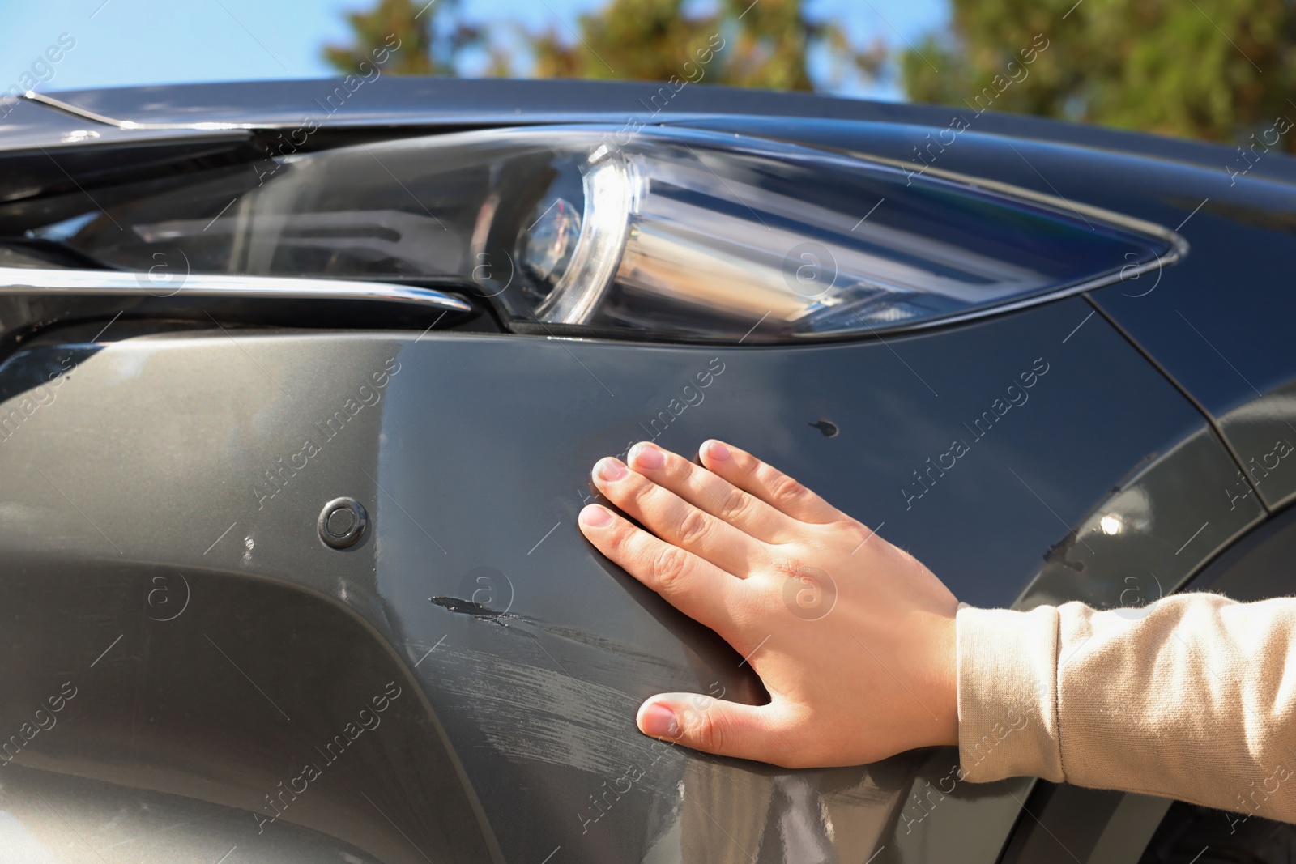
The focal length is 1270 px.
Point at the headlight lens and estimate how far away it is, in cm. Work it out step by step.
Location: (634, 236)
Edge pixels: (51, 228), (1178, 252)
Span in pixels = sqrt((1178 - 51)**2 + (252 - 228)**2) = 1127 px
Real span ~ 52.0 cm
Depth = focal length * real span / span in pixels = 1270 * 52.0 / 1127 = 58.6 cm
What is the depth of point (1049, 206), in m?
0.60
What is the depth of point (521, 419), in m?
0.53
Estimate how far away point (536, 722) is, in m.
0.49
